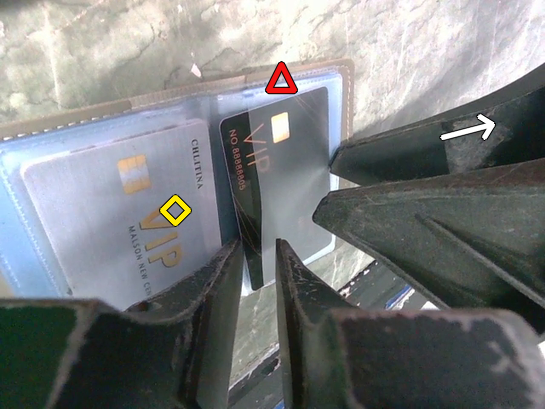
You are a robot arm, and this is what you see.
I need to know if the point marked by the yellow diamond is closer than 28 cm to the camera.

yes

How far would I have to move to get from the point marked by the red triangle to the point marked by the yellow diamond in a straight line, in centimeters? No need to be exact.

Approximately 7 cm.

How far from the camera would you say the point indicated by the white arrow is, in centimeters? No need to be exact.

13 cm.

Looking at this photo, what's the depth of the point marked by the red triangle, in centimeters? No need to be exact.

I'd estimate 13 cm.

